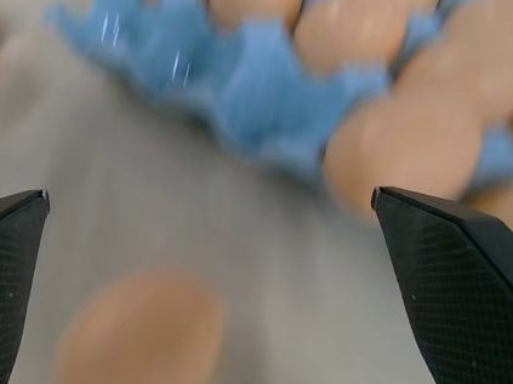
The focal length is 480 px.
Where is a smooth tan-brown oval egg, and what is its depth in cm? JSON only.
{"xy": [415, 142], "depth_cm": 14.6}
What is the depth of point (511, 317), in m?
0.06
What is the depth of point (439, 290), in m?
0.08
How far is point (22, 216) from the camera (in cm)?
8.6
